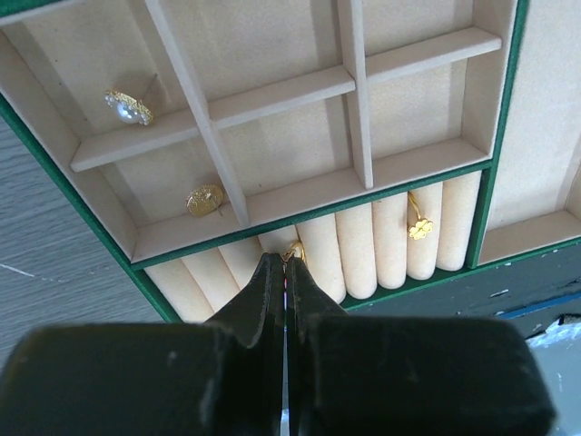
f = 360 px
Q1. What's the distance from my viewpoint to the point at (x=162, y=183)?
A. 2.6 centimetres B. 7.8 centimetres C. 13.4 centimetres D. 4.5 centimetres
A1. C.

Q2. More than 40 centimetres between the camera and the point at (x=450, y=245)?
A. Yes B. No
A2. B.

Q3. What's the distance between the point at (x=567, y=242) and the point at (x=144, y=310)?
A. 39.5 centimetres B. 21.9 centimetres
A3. B.

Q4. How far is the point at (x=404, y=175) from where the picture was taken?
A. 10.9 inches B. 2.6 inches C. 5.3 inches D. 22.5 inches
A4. C.

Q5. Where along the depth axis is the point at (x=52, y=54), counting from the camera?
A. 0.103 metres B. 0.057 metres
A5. A.

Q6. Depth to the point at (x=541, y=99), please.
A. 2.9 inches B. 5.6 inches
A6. B.

